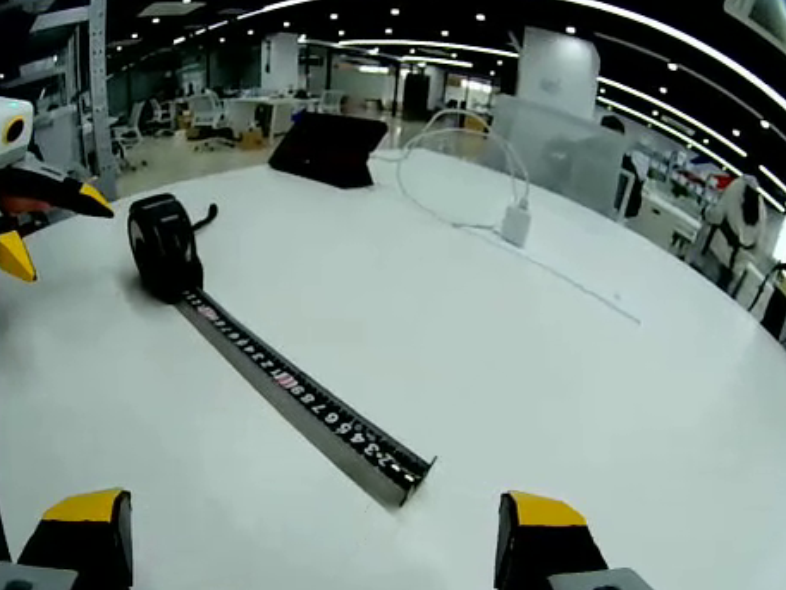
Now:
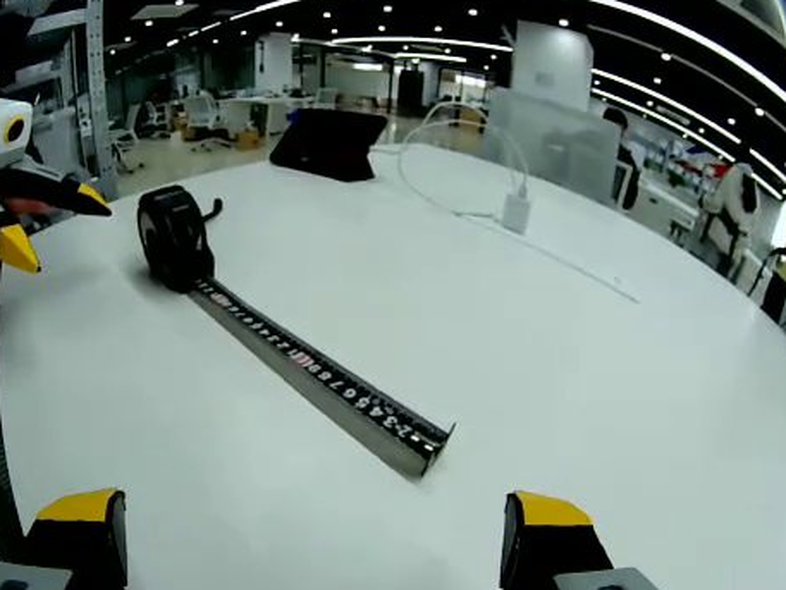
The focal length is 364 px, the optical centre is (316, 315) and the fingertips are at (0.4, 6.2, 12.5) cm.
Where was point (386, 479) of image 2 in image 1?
[365, 506]
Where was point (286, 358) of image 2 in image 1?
[269, 378]
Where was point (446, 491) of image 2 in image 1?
[427, 521]
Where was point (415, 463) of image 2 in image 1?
[394, 493]
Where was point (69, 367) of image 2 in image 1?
[61, 374]
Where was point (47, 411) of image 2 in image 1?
[36, 420]
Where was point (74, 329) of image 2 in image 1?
[65, 337]
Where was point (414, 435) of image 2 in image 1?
[395, 464]
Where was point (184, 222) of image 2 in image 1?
[173, 233]
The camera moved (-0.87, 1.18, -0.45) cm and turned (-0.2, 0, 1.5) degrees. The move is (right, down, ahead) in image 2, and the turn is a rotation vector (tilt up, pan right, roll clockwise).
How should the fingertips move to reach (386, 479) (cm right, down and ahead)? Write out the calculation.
Match in image 1: (365, 506)
Lens distortion: too large to triangulate
Depth ≈ 17.0 cm
Right of the camera ≈ 3.6 cm
Down from the camera ≈ 8.3 cm
Offset = (right, down, depth) - fingertips = (3.6, 8.3, 17.0) - (0.4, 6.2, 12.5) = (3.2, 2.1, 4.5) cm
Between the fingers? no
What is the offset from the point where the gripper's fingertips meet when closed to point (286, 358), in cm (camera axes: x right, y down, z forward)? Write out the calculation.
Match in image 1: (269, 378)
Lens distortion: small
Corrected for the turn = (269, 378) rotated by (0.2, 0, -1.5) degrees = (271, 378)
Shift in y = 378 - 358 = 20 px
Pixels from centre = 378 - 315 = 63 px
Depth = (focal length × move down - pixels from centre × move ahead) / shift = (364 × 1.18 - 63 × (-0.45)) / 20 = (429.52 - (-28.35)) / 20 = 457.87 / 20 = 22.9 cm
Right of the camera = (x - centre x) × depth / focal length = (286 - 316) × 22.9 / 364 = -1.9 cm
Down from the camera = (y - centre y) × depth / focal length = (358 - 315) × 22.9 / 364 = 2.7 cm
Offset = (right, down, depth) - fingertips = (-1.9, 2.7, 22.9) - (0.4, 6.2, 12.5) = (-2.3, -3.5, 10.4) cm
Between the fingers? no
